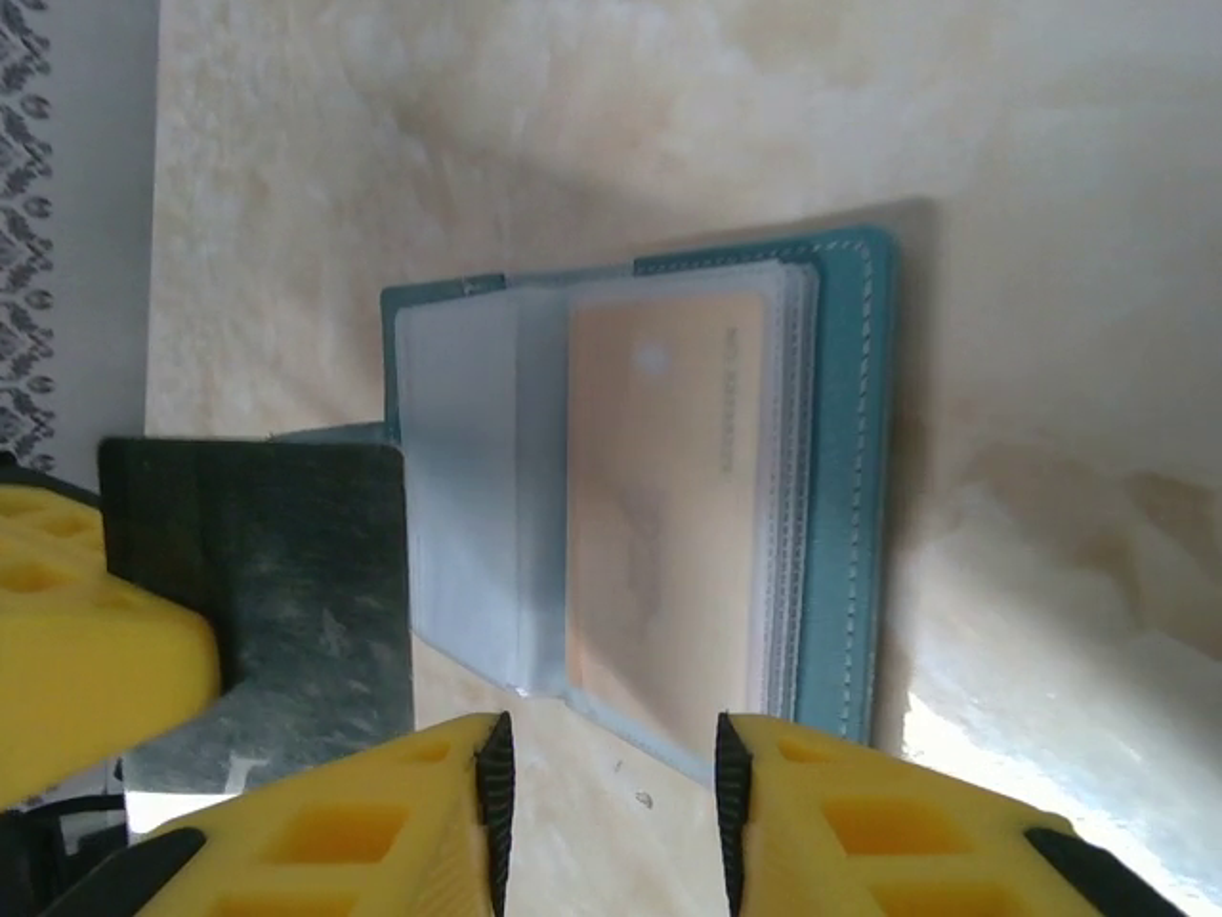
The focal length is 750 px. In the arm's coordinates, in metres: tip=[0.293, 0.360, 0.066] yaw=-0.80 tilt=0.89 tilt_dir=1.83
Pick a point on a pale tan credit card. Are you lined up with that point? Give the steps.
Pale tan credit card: at (669, 367)
Going straight down, the gripper lands at: (824, 665)
Gap right in the image: about -0.030 m
Gap up in the image: about 0.051 m
Image right, in the arm's axes = (cos(yaw), sin(yaw)) = (cos(-0.80), sin(-0.80)) = (0.697, -0.717)
Image up, in the arm's axes = (-sin(yaw), cos(yaw)) = (0.717, 0.697)
Move = gap right * image right + gap up * image up = -0.030 * (0.697, -0.717) + 0.051 * (0.717, 0.697) = (0.016, 0.057) m
Target = tip + move = (0.293, 0.360) + (0.016, 0.057) = (0.309, 0.417) m
Length of the move = sqrt(0.016^2 + 0.057^2) = 0.059 m
Lined up (within 0.02 m)? 0.059 >= 0.02, so no
